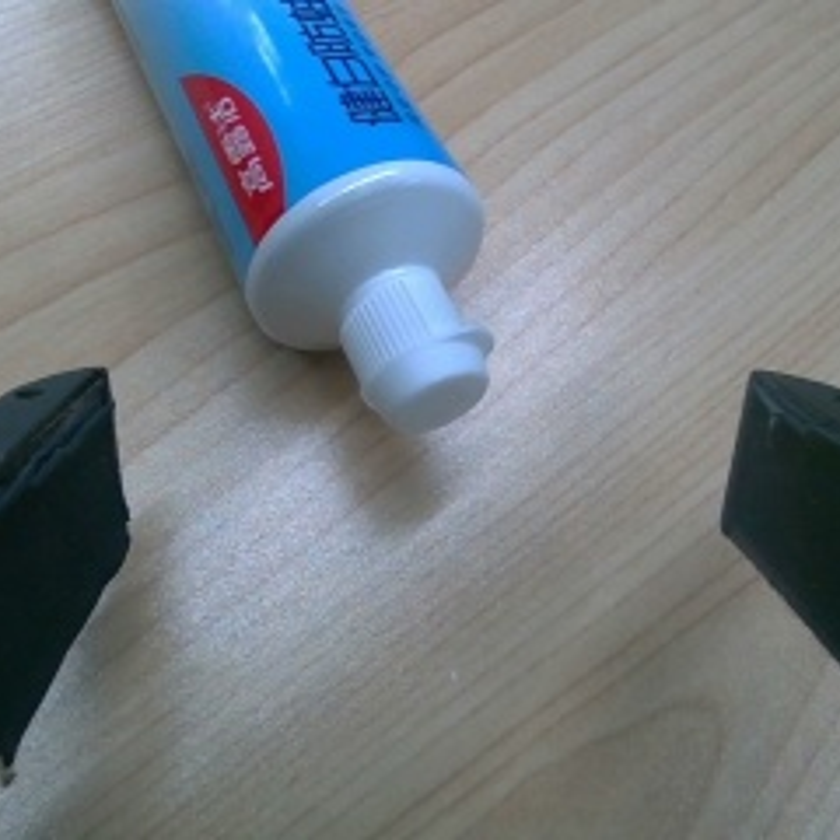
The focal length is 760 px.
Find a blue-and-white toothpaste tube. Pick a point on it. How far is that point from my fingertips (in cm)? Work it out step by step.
Where the fingertips would meet: at (446, 433), depth ≈ 11.2 cm
Blue-and-white toothpaste tube: at (337, 194), depth ≈ 10.0 cm
Ahead = object depth - fingertip depth = 10.0 - 11.2 = -1.2 cm
Right of the fingertips ≈ -1.5 cm
Down from the fingertips ≈ -3.2 cm
Distance = √(ahead² + right² + down²) = √((-1.2)² + (-1.5)² + (-3.2)²) = 3.7 cm
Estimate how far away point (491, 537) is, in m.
0.120
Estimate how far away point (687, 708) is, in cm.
11.2
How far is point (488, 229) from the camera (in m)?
0.146
